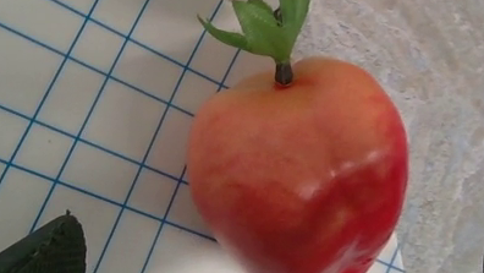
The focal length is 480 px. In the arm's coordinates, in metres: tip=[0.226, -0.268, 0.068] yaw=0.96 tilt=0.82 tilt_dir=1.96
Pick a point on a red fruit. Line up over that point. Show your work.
Red fruit: pixel (297, 151)
Spot straight below the gripper: (246, 229)
Error right in the picture ~ 0.008 m
Error up in the picture ~ 0.018 m
Picture right, in the arm's axes = (cos(yaw), sin(yaw)) = (cos(0.96), sin(0.96)) = (0.574, 0.819)
Picture up, in the arm's axes = (-sin(yaw), cos(yaw)) = (-0.819, 0.574)
Move = error right * picture right + error up * picture up = 0.008 * (0.574, 0.819) + 0.018 * (-0.819, 0.574) = (-0.010, 0.017) m
Target = tip + move = (0.226, -0.268) + (-0.010, 0.017) = (0.216, -0.251) m
Distance to move = sqrt((-0.010)**2 + 0.017**2) = 0.01972 m
Already lined up (within 0.02 m)? 0.01972 < 0.02, so yes
